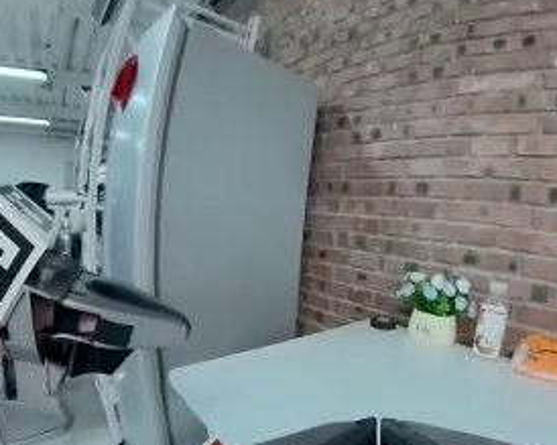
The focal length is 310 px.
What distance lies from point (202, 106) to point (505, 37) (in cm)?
80.9

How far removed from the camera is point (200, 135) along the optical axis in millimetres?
835

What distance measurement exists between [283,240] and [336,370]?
0.552m

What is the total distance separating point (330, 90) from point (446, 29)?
466 mm

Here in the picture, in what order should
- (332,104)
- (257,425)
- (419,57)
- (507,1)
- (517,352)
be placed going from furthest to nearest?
(332,104) → (419,57) → (507,1) → (517,352) → (257,425)

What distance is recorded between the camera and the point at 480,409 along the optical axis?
0.354m

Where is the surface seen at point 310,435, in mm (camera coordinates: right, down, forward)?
(6, 69, 87)

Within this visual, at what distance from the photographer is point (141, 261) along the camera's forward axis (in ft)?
2.506

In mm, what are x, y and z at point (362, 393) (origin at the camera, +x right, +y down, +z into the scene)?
(126, 281, 444)

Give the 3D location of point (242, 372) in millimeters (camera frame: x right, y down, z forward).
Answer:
(-75, 262, 525)

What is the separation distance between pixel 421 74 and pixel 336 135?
1.178 feet

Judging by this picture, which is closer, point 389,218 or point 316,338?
point 316,338

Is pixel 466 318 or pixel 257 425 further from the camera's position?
pixel 466 318

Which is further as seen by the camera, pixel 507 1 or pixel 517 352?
pixel 507 1

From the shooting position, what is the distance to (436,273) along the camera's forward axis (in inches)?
29.03

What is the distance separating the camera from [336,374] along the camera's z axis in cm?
51.4

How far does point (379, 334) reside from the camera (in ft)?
2.377

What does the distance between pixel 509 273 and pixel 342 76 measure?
0.882 m

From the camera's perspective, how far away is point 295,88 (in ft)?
3.310

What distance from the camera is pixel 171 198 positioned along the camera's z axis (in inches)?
31.58

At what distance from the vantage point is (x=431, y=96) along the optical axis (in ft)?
2.593

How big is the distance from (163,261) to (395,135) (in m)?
0.729

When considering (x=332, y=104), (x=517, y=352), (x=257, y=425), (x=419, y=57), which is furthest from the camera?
(x=332, y=104)
